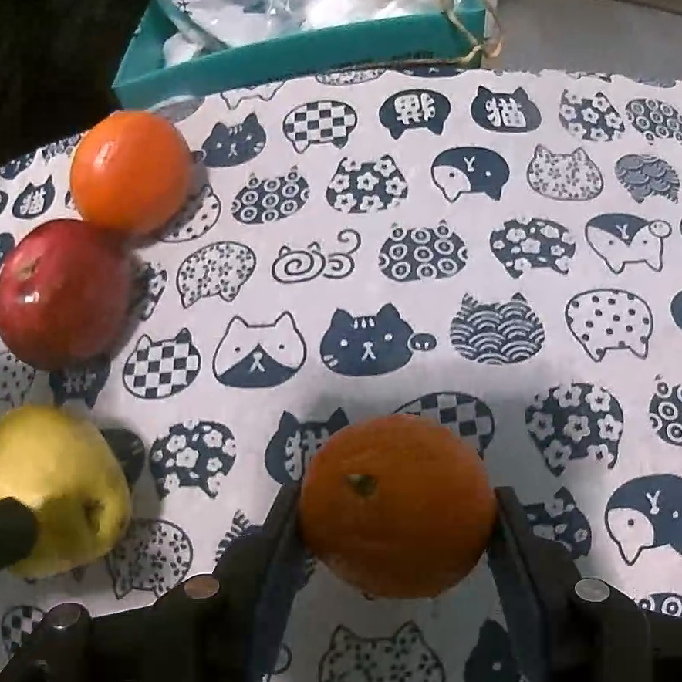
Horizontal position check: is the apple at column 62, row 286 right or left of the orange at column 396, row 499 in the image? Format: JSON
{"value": "left"}
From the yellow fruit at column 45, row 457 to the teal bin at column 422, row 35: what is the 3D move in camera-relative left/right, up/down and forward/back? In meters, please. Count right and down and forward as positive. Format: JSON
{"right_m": 0.142, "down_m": -0.329, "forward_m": 0.211}
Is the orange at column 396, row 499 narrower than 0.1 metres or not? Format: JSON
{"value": true}
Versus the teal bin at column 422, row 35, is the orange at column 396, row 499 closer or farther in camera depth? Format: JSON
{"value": "closer"}
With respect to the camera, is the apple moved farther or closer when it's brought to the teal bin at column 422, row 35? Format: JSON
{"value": "farther"}
